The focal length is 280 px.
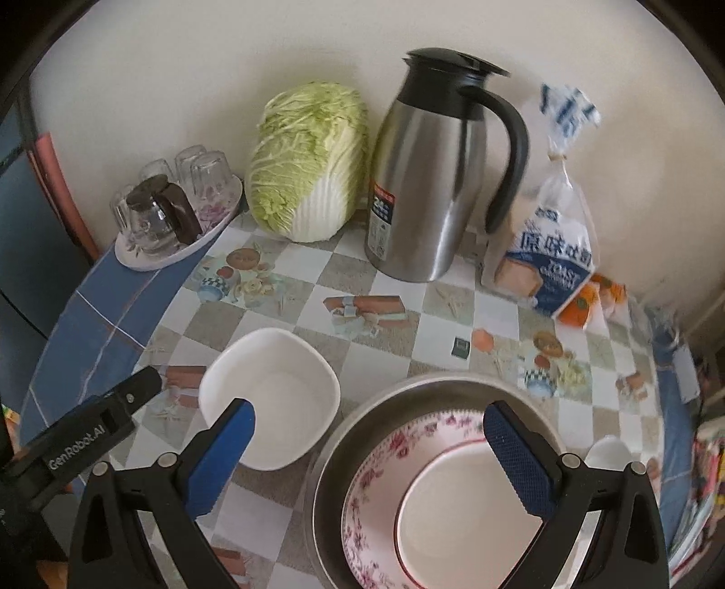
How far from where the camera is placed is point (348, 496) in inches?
6.51

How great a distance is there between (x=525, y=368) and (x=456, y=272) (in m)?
0.162

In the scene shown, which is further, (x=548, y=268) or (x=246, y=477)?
(x=548, y=268)

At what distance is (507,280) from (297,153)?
289mm

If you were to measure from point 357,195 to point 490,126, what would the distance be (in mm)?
218

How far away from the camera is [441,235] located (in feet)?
0.978

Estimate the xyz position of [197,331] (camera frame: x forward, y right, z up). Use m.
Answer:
(0.291, -0.206, -0.015)

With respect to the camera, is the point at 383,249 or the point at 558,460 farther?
the point at 383,249

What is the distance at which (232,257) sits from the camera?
0.356 m

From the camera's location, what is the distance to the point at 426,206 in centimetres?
26.7

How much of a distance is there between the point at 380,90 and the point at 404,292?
291mm

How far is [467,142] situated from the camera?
0.699 ft

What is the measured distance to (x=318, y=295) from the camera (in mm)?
333

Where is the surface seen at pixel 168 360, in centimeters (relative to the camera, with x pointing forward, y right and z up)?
(26.7, -23.8, -5.0)

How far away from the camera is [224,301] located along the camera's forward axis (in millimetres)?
317

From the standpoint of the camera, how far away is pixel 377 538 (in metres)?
0.169

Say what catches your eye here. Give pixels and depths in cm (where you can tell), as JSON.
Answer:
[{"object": "steel jug", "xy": [431, 181], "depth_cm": 24.5}, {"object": "checked tabletop", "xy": [390, 354], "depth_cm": 29.8}, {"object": "flowered bowl", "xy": [385, 458], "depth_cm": 19.4}, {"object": "cabbage", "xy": [308, 159], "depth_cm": 24.4}, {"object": "glass pot", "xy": [157, 218]}, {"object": "white square bowl", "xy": [270, 399], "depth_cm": 25.9}]

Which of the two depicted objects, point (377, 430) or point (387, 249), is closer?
point (377, 430)
